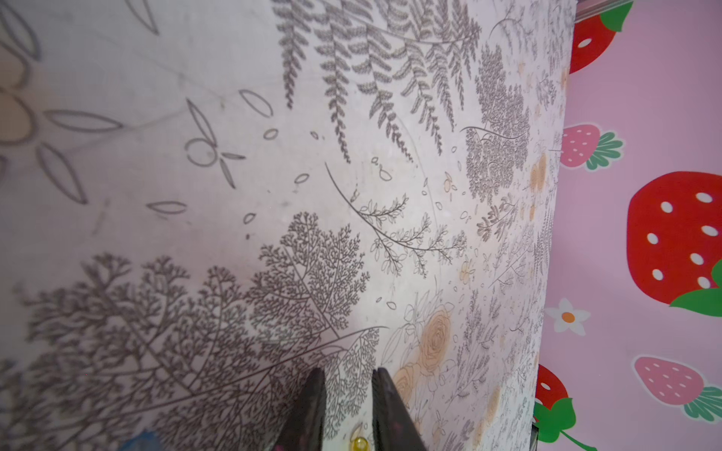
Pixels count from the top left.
The depth of point (268, 375) is 3 inches.
Point (446, 388) appears at a camera distance of 7 inches.
From the lens, point (280, 386) is about 3 inches away.
The straight-line distance between point (243, 58) and point (280, 386) is 4 inches.
The camera's distance to point (641, 316) comes out to 15 inches.
The depth at point (556, 211) is 17 inches.
Point (641, 316) and point (556, 211) sit about 7 inches from each other.
